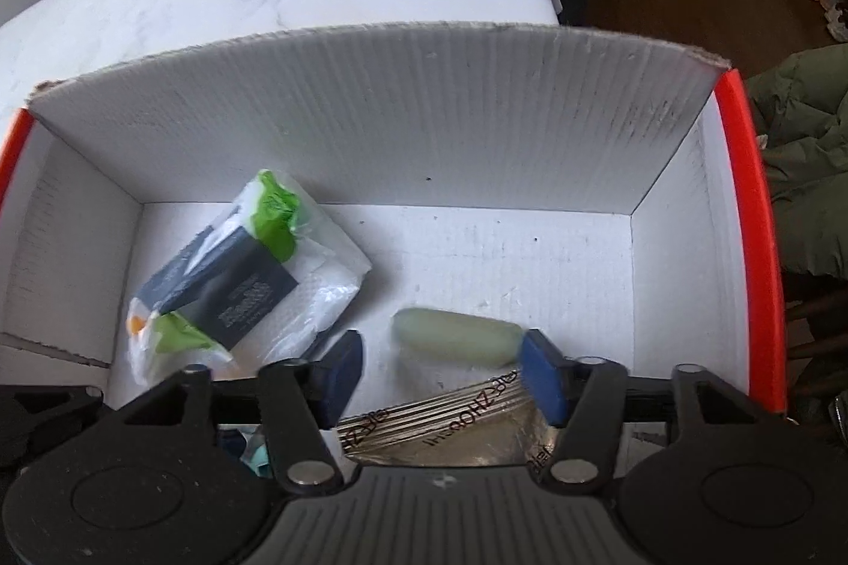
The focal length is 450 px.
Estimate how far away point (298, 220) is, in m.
0.162
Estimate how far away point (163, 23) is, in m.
0.292
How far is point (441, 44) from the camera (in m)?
0.118
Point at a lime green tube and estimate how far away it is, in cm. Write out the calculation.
Position in the image: (439, 335)
Endpoints: (453, 361), (459, 313)
Apparent size = √((459 - 453)² + (361 - 313)²) = 48 px
True size ≈ 1.7 cm
Distance from the camera = focal length × true size / apparent size = 450 × 1.7 / 48 = 15.9 cm
